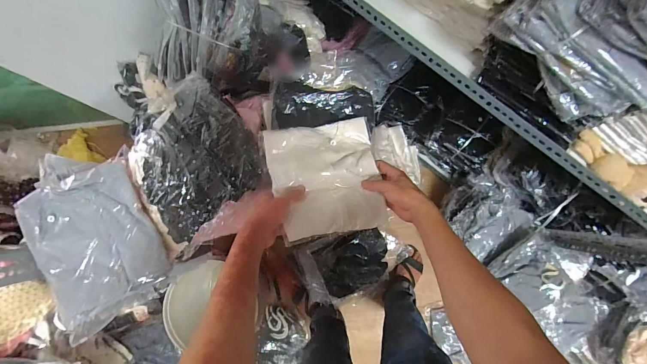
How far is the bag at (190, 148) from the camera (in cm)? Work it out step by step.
Edges: (182, 79), (260, 188)
Physical size ~ 26.7 cm
Size in the image = sqrt((260 - 182)**2 + (188 - 79)**2) = 134 px
Focal length ~ 310 px
Distance = focal length * physical size / size in the image = 310 * 26.7 / 134 = 61.8 cm
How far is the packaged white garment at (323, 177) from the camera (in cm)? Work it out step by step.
Edges: (318, 126), (338, 233)
Physical size ~ 21.0 cm
Size in the image = sqrt((338 - 318)**2 + (233 - 126)**2) = 109 px
Distance = focal length * physical size / size in the image = 310 * 21.0 / 109 = 59.7 cm
